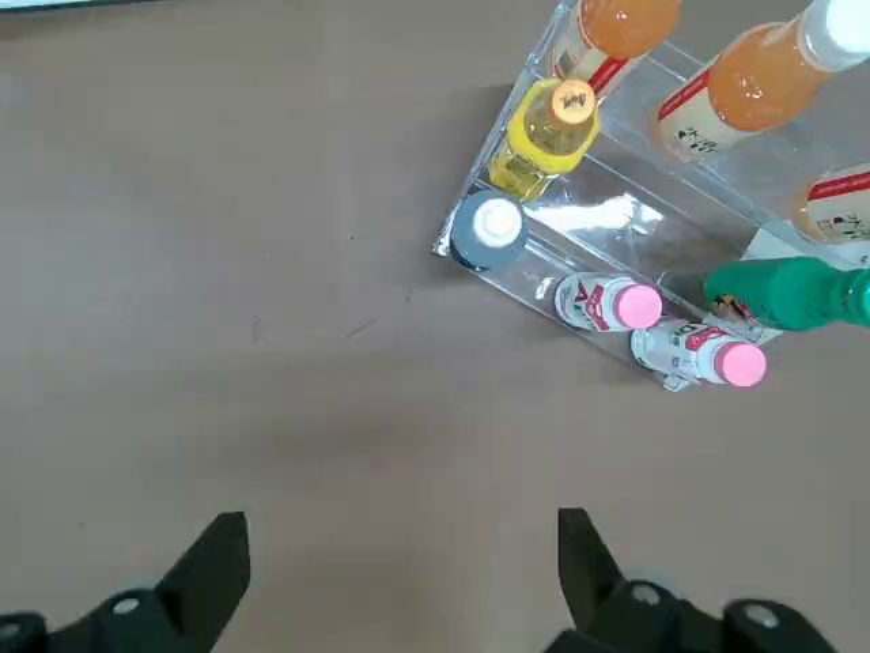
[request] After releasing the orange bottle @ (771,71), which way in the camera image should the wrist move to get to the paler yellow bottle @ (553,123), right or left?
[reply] left
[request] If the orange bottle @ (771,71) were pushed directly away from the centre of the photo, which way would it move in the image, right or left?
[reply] right
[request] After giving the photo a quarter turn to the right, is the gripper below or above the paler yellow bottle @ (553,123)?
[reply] above
